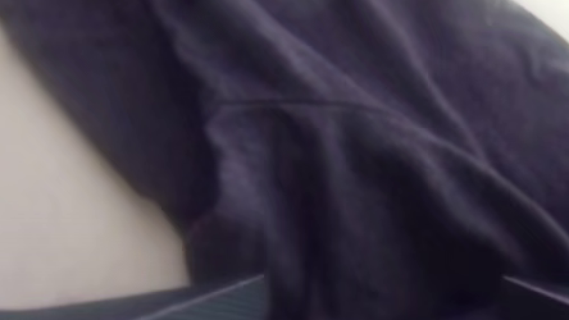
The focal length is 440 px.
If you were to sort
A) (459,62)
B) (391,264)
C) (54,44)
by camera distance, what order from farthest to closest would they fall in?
(54,44)
(459,62)
(391,264)

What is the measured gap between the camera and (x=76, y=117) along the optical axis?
225 millimetres

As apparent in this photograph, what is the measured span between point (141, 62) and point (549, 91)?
0.200 m

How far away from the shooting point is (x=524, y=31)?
0.625 ft

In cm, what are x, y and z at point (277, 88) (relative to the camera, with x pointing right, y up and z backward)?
(-0.3, 2.9, -17.9)

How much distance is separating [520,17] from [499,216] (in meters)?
0.115

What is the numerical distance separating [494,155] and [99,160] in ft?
0.633

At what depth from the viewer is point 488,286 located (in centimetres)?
14.5

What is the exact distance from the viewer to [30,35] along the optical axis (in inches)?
9.66

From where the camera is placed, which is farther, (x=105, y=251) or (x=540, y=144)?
(x=105, y=251)

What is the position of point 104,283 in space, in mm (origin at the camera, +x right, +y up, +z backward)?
(-92, -58, -200)

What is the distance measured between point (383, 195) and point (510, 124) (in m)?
0.072

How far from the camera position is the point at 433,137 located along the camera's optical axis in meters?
0.164

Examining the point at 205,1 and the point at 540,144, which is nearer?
the point at 540,144

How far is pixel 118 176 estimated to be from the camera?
214 millimetres

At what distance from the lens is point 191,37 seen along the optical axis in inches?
7.79

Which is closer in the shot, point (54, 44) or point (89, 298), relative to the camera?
point (89, 298)

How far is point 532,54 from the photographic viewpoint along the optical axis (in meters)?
0.186

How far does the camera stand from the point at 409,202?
0.158m

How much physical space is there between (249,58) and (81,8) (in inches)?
5.17

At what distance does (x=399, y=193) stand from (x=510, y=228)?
44 mm

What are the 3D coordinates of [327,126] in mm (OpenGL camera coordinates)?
(16, 13, -170)

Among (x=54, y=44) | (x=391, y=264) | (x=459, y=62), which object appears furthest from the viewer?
(x=54, y=44)
